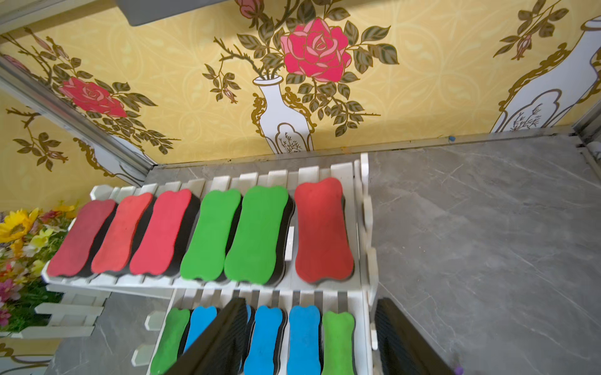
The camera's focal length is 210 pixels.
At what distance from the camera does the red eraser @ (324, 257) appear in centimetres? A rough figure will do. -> 14 cm
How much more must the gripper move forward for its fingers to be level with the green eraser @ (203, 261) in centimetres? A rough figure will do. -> 5 cm
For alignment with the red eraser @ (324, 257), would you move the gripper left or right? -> Right
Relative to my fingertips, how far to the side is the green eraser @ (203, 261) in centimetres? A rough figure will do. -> Left by 8 cm
